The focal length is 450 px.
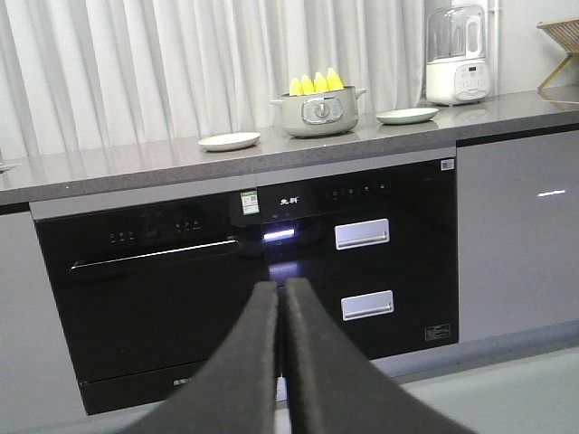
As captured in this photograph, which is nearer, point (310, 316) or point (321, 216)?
point (310, 316)

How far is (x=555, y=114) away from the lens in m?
1.311

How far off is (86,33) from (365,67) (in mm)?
1073

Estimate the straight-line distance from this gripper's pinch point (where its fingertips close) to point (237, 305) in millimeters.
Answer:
1255

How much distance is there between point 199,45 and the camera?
1.727 metres

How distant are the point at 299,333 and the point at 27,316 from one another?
4.534 ft

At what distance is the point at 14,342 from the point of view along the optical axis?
1.257 m

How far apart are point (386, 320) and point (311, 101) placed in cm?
72.7

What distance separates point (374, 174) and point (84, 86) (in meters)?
1.164

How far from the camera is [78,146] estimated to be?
177.3 cm

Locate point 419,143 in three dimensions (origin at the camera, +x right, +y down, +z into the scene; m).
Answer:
(0.394, -0.155, 1.271)

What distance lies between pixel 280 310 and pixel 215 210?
3.827ft

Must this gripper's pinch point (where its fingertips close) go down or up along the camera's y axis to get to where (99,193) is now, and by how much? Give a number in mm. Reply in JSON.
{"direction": "up", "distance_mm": 41}

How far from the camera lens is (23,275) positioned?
121.0 cm

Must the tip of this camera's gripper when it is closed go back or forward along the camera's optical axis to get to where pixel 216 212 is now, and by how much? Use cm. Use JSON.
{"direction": "forward", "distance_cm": 113.6}

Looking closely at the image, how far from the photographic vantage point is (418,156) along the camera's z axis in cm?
129.9

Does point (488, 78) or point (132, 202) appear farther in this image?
point (488, 78)

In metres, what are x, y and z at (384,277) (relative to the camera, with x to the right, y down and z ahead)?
(0.322, 0.245, 1.390)

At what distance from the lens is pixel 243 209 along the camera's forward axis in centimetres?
126.6

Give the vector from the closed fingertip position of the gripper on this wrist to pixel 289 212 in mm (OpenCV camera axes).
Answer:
(29, 13, 1169)

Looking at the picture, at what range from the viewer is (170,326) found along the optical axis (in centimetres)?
131.8

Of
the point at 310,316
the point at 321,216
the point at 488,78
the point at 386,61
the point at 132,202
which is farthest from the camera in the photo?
the point at 386,61

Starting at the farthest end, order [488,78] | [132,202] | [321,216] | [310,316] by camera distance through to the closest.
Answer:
[488,78] → [321,216] → [132,202] → [310,316]

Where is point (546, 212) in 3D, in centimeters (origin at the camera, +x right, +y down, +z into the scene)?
(83.0, 4.3, 140.7)

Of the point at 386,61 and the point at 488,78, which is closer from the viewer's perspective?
the point at 488,78

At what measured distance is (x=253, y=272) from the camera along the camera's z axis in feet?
4.324

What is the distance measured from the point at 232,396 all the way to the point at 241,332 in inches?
0.88
